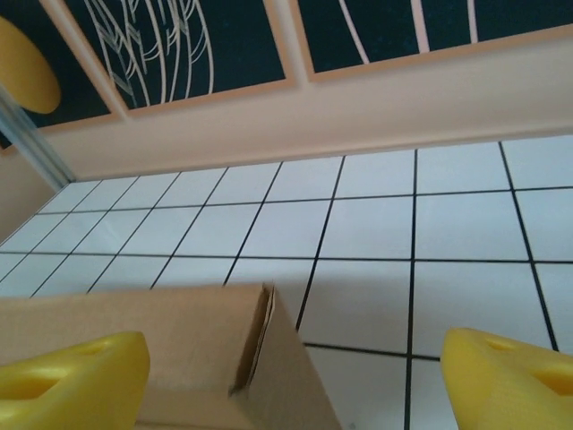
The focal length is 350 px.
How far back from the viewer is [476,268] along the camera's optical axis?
32.0cm

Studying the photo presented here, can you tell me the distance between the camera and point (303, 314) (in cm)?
33.8

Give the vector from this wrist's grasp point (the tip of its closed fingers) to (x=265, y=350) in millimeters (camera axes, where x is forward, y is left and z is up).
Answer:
(50, 10, -19)

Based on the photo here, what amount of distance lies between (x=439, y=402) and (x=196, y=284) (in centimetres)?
27.3

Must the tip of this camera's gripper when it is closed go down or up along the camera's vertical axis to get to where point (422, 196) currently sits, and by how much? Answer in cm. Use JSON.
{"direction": "up", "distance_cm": 6.0}

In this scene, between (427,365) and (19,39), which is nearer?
(427,365)

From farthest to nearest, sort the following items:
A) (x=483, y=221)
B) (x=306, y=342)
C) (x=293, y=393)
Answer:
(x=483, y=221) → (x=306, y=342) → (x=293, y=393)

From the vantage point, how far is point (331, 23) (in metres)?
0.443

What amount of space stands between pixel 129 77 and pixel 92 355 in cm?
60.9

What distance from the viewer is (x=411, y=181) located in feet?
1.428

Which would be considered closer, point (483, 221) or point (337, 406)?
point (337, 406)

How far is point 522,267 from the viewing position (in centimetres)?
30.7

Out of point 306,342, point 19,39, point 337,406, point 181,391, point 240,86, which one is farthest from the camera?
point 19,39

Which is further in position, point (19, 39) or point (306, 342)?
point (19, 39)

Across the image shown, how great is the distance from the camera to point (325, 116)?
0.528 metres

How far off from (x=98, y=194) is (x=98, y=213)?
0.076 metres

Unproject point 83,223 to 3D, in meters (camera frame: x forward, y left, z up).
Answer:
(0.602, 0.347, -0.008)

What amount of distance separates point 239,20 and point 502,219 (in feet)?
1.327

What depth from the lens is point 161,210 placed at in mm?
556

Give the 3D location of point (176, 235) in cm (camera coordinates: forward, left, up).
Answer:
(49.6, 15.4, -2.3)

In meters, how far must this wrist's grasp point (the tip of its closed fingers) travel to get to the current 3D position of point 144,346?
0.040

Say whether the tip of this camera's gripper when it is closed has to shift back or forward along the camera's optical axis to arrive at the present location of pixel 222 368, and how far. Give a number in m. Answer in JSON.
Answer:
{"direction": "forward", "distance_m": 0.039}

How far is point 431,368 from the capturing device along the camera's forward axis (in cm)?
26.8

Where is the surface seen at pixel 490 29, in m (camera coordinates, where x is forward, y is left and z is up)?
(0.400, -0.233, 0.217)

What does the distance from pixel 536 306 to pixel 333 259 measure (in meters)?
0.181

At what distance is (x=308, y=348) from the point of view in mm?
310

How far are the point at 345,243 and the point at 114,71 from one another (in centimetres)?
48.2
